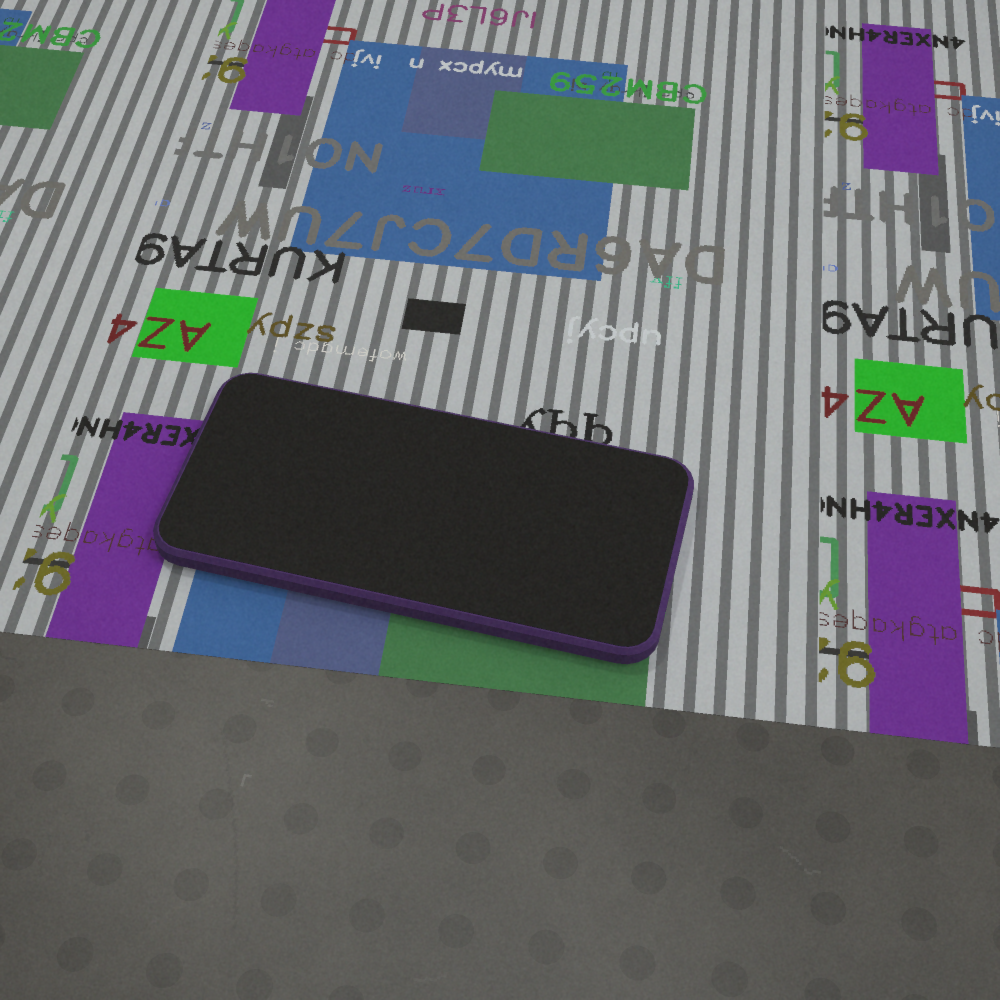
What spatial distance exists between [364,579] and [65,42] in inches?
11.78

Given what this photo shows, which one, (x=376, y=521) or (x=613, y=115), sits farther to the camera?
(x=613, y=115)

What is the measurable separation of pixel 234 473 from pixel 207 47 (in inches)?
8.94

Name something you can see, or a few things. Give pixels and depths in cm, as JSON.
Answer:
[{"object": "phone", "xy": [431, 516], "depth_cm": 50.9}]

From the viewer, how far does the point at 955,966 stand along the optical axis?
43.3 centimetres

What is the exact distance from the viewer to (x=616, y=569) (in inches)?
19.61

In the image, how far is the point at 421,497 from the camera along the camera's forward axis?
51.4cm

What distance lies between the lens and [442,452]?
525 millimetres

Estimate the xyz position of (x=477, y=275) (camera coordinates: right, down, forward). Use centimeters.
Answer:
(-0.8, -8.0, 58.5)

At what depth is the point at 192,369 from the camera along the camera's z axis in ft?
1.824

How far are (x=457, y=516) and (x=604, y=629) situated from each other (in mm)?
60

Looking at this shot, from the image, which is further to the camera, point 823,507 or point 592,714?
point 823,507

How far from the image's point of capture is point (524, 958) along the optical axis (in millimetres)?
433

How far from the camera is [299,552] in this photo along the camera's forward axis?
50.0 cm

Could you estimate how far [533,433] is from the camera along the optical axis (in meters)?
0.530

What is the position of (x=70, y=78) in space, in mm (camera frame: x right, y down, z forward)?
(-170, -167, 648)

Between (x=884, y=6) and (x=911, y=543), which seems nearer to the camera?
(x=911, y=543)

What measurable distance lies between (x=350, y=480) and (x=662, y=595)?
10.5 centimetres
